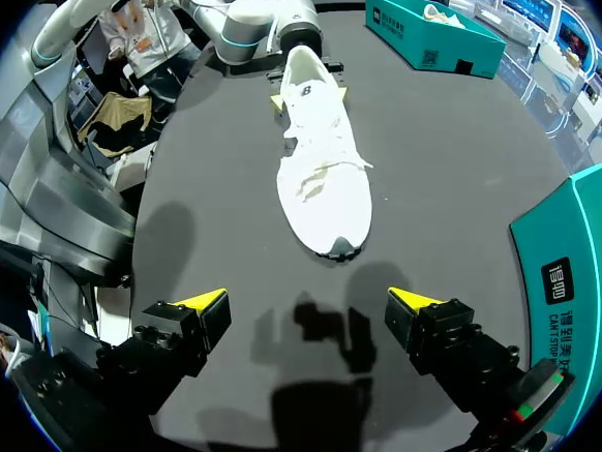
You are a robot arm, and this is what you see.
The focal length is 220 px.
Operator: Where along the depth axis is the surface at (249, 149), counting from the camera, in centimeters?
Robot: About 33.6 cm.
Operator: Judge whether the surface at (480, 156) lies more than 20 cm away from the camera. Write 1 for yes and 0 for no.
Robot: 1
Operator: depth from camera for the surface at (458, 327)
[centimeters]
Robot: About 6.3 cm.
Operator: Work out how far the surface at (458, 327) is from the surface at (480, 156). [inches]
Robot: About 13.7 in.
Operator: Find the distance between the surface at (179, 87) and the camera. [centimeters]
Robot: About 100.0 cm.
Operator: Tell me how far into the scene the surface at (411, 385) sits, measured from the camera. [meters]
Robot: About 0.180 m.
